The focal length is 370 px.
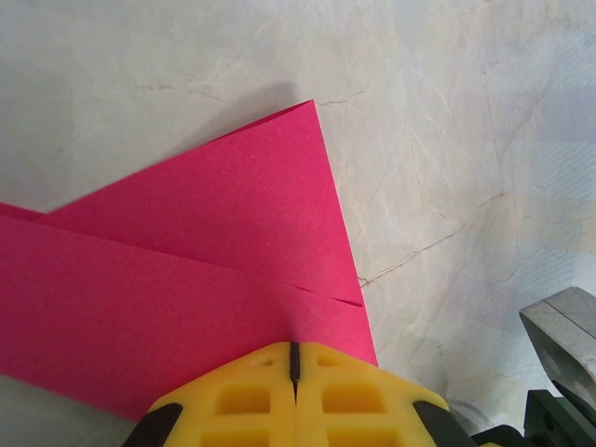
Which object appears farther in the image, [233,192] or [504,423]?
[504,423]

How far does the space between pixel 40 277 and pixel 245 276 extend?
0.123ft

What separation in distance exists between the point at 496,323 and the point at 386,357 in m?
0.102

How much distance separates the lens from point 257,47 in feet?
0.240

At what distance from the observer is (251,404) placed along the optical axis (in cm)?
7.3

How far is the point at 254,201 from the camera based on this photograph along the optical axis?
0.078 metres

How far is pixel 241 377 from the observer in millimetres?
72

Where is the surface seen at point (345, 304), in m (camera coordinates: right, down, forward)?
(0.015, 0.022, 0.103)

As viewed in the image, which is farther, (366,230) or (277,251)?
(366,230)

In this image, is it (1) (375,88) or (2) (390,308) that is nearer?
(1) (375,88)

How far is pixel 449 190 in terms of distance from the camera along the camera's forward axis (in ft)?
0.439

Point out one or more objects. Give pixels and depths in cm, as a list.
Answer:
- paper [205, 270]: 7.4 cm

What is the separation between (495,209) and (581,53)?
0.395ft

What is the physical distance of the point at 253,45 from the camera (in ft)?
0.238

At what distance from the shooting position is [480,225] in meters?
0.158

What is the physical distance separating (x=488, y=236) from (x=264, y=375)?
134 mm

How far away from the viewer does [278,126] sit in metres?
0.078

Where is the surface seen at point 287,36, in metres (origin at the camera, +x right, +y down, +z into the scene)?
(-0.001, -0.040, 0.077)
